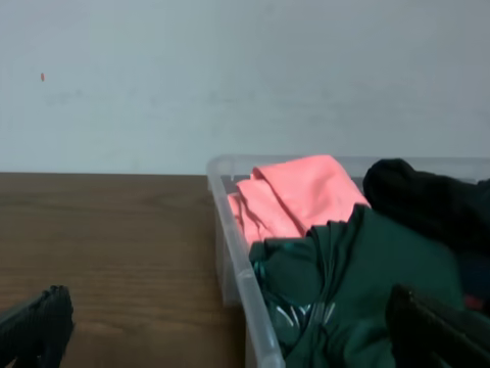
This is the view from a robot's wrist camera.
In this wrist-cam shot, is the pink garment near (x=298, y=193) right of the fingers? Yes
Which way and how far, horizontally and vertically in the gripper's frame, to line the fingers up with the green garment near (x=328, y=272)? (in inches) 2.8 to the right / 3.0 down
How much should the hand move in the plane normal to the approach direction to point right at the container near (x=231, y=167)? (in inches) 0.3 to the right / 2.6 down
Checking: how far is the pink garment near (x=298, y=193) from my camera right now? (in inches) 12.1
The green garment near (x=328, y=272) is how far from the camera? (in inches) 8.6
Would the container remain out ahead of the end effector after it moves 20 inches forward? No
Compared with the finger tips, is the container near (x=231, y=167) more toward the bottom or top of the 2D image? Top
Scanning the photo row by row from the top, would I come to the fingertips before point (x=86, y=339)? Yes
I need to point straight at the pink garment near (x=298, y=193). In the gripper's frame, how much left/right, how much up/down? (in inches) 2.8 to the right / 2.8 down
